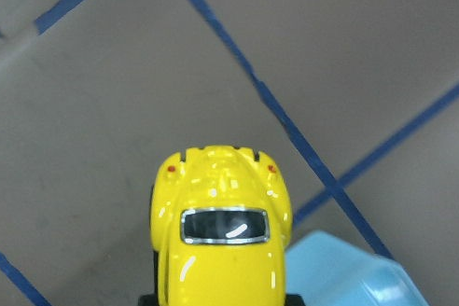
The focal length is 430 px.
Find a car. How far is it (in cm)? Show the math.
Pixel: (219, 198)
Edges: (156, 266), (284, 266)
Span in pixels = 284 - 156 = 128 px
True span ≈ 3.9 cm
Depth = focal length * true span / span in pixels = 430 * 3.9 / 128 = 13.1 cm
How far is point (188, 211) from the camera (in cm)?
12.8
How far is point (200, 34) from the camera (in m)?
0.33
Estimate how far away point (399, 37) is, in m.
0.34
